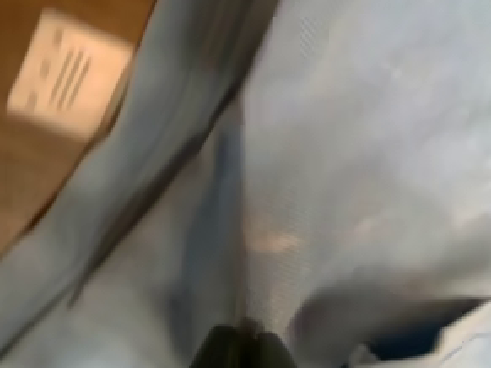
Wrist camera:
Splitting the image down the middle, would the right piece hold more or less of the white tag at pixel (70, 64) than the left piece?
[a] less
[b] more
a
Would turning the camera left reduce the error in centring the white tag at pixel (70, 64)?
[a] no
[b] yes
b
